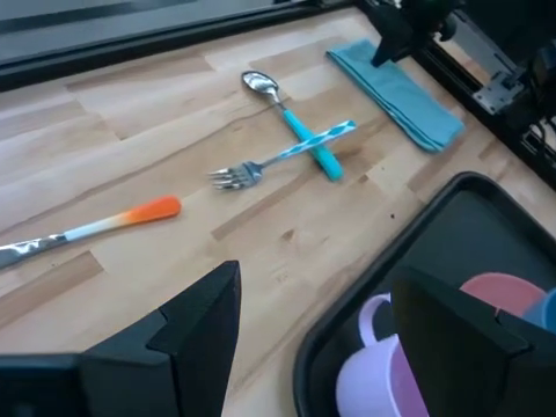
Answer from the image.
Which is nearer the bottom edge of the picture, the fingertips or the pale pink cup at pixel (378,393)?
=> The pale pink cup at pixel (378,393)
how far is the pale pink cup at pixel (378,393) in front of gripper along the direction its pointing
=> 4.1 in
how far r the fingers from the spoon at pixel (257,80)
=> 16.9 in
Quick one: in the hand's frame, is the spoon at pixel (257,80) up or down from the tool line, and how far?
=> 2.0 in up
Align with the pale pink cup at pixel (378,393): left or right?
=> Right
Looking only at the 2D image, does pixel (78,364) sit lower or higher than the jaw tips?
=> Lower
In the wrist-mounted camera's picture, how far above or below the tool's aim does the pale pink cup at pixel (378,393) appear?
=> 5.9 in down
